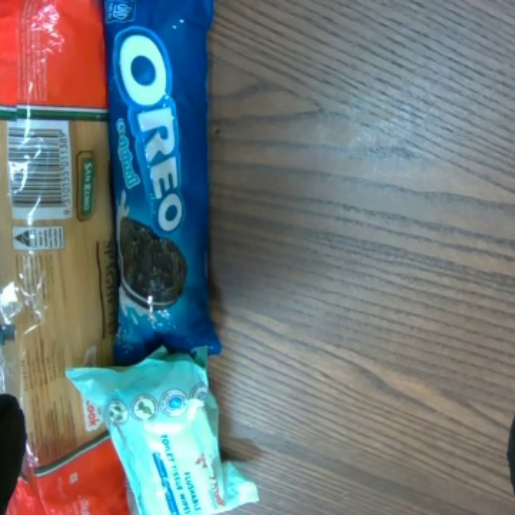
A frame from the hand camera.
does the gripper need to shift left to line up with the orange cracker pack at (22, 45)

Yep.

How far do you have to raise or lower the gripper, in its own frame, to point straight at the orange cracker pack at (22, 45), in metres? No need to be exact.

Up by 0.07 m.

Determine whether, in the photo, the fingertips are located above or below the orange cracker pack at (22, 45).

Below.

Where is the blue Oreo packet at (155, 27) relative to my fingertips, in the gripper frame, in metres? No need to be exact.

Left by 0.05 m, then up by 0.07 m, then forward by 0.15 m.

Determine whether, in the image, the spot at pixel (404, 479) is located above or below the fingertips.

Below.

